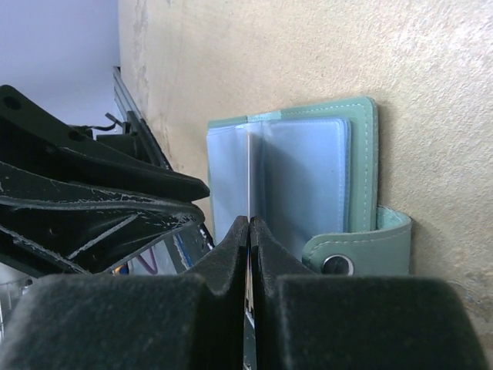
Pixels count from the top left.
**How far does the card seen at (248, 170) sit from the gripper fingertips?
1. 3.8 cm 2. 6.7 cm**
1

